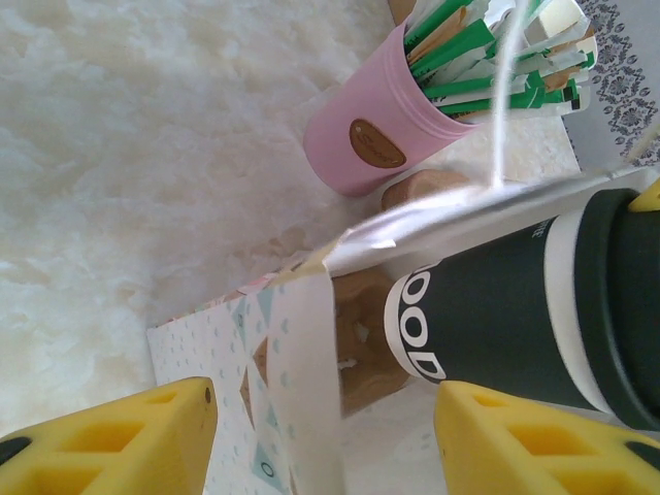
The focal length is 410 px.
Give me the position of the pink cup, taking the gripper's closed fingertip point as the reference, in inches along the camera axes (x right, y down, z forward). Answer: (1.8, -5.3, 9.4)
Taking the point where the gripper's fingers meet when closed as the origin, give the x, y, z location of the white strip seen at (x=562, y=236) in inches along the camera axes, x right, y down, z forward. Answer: (3.4, -1.6, 2.0)
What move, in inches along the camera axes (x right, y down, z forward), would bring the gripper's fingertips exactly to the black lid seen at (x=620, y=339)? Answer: (3.7, -0.2, 1.4)
